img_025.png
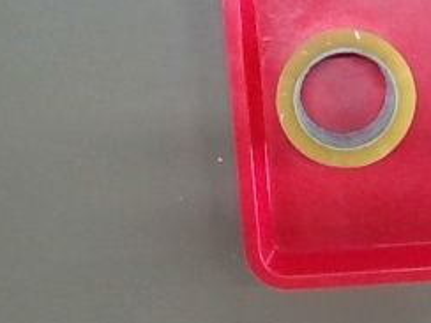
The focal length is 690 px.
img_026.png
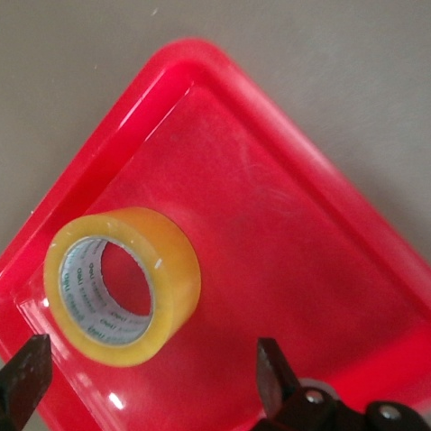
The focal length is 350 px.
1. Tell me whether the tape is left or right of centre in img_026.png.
left
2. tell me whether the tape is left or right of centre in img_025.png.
right
